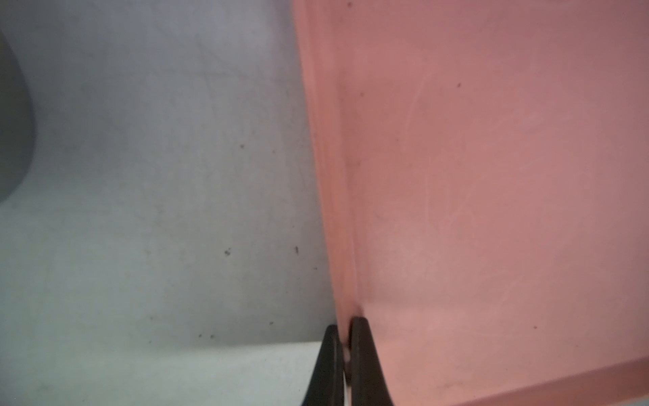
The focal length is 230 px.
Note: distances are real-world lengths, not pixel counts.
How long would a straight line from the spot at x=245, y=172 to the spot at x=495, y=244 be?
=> Just about 9.9 centimetres.
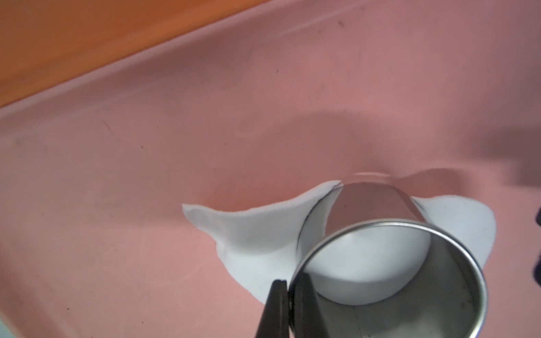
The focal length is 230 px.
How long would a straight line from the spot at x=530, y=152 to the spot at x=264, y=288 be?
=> Just about 14.3 centimetres.
